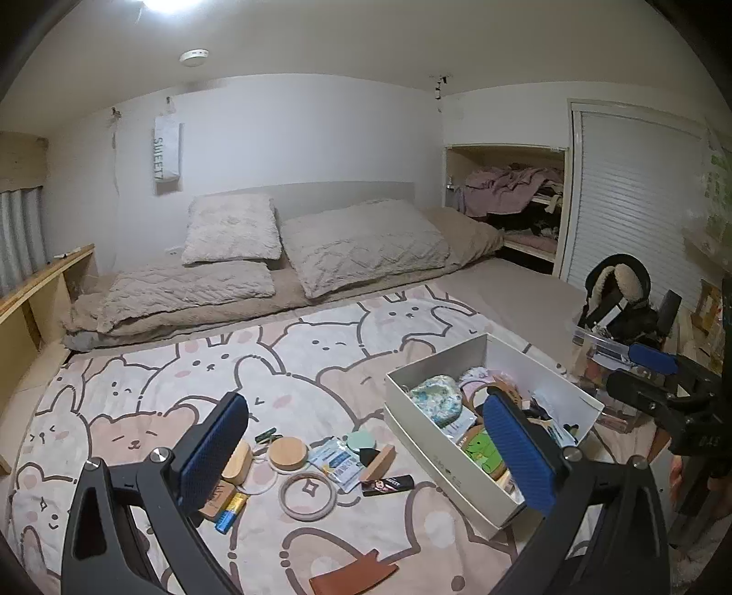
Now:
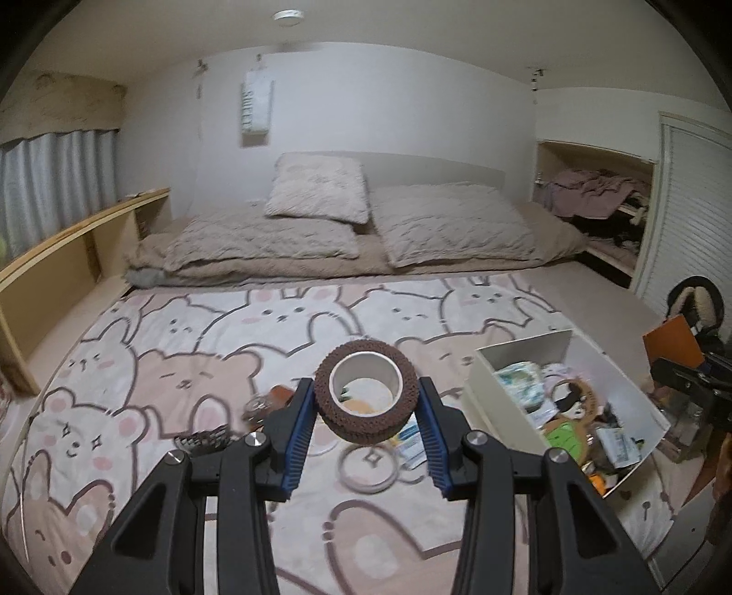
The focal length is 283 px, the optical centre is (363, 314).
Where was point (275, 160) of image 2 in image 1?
[188, 205]
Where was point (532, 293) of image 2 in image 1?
[450, 299]
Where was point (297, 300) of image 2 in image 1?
[222, 347]
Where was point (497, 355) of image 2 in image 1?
[411, 374]
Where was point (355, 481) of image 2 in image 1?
[298, 511]
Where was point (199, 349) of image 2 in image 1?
[141, 408]
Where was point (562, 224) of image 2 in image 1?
[477, 224]
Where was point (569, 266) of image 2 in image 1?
[488, 264]
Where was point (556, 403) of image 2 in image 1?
[476, 409]
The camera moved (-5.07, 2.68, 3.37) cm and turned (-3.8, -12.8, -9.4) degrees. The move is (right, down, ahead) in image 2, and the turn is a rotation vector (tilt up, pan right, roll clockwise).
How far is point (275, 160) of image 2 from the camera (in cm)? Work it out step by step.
Same point in image 1: (188, 205)
Lens distortion: too large to triangulate
Estimated depth ≈ 105.5 cm
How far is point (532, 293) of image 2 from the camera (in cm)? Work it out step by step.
Same point in image 1: (450, 299)
Lens distortion: too large to triangulate
Estimated depth ≈ 80.2 cm
